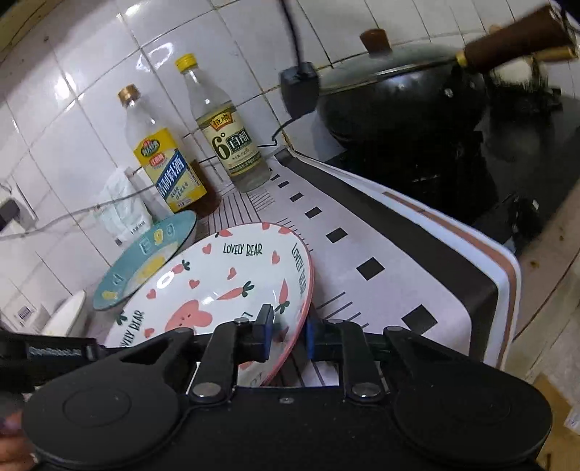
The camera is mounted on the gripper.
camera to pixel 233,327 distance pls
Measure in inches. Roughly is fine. 4 in
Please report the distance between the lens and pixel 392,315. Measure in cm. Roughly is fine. 14 cm
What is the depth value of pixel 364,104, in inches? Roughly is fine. 10 in
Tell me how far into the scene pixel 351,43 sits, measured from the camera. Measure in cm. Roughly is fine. 42 cm
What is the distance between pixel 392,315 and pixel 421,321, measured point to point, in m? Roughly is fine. 0.02 m
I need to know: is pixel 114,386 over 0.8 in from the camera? yes
